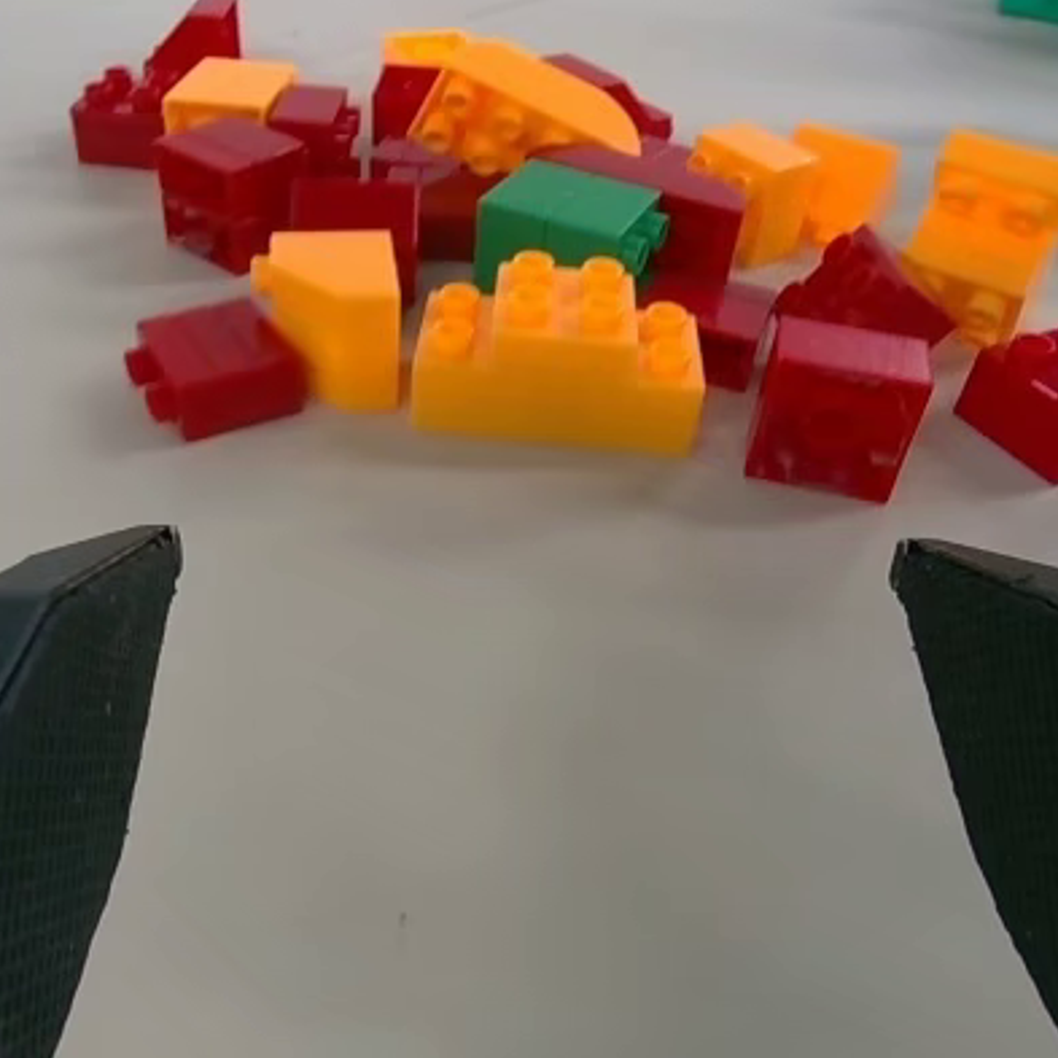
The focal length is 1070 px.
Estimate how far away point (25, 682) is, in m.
0.066
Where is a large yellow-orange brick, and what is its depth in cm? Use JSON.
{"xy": [558, 359], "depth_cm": 21.9}
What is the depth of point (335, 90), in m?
0.304
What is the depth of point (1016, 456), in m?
0.236
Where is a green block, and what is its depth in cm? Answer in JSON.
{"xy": [577, 216], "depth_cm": 24.8}
